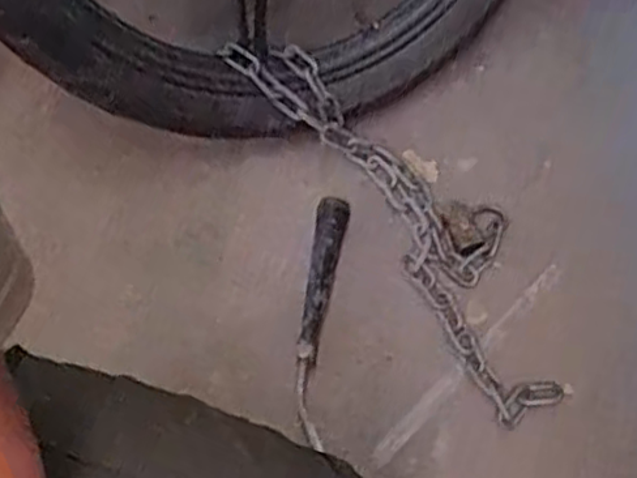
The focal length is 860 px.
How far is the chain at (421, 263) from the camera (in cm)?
73.5
